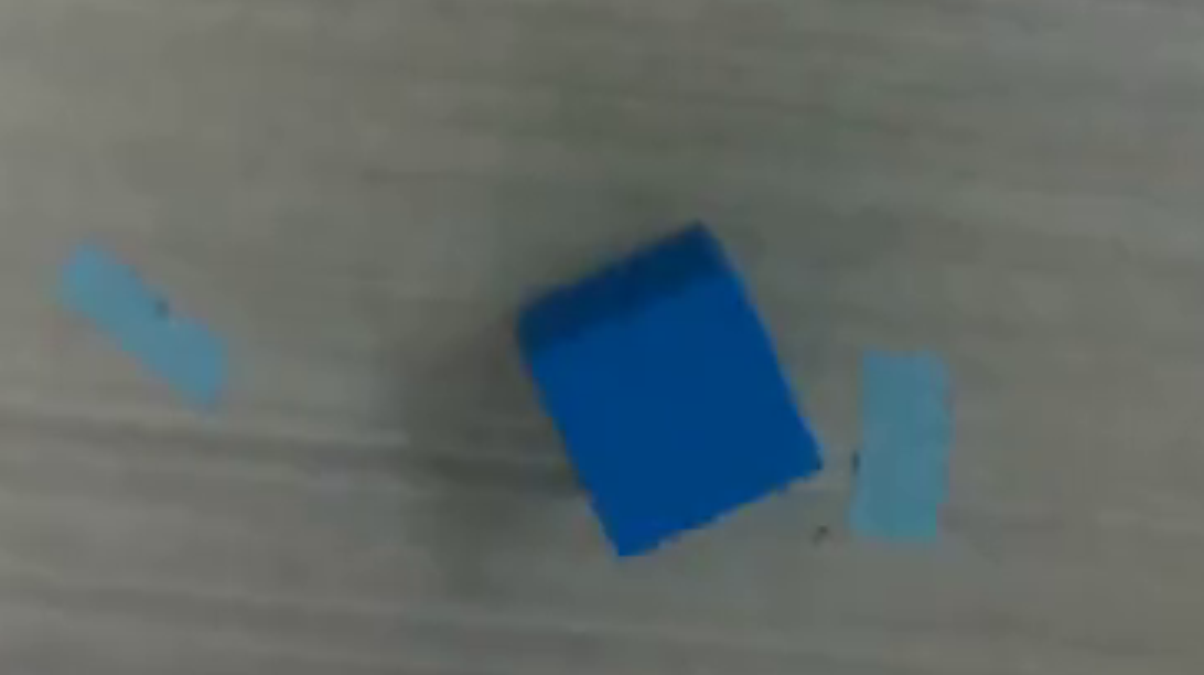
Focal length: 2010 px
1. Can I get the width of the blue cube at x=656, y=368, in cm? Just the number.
2.4
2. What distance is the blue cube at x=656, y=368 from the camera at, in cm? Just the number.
22.0
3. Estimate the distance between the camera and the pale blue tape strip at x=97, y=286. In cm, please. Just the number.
24.0
